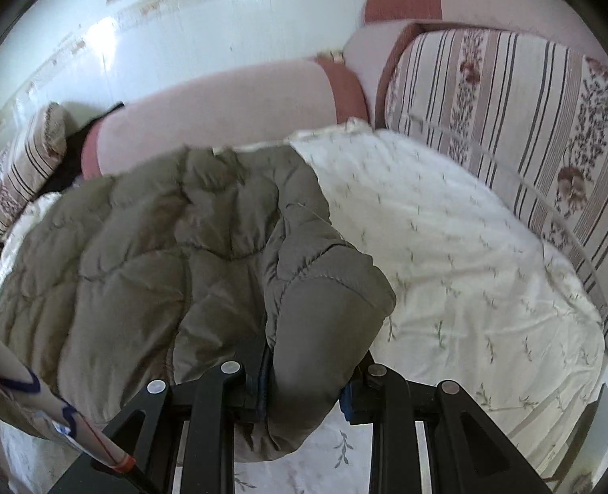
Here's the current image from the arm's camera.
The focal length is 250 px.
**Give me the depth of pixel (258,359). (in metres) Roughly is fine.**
0.08 m

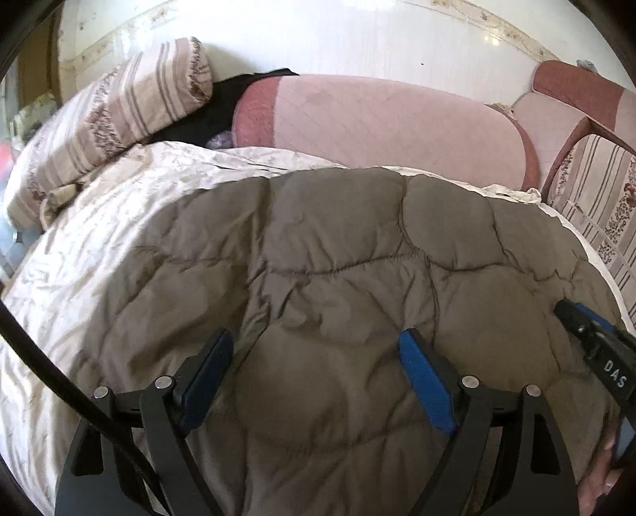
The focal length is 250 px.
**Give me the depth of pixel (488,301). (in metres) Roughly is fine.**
0.11 m

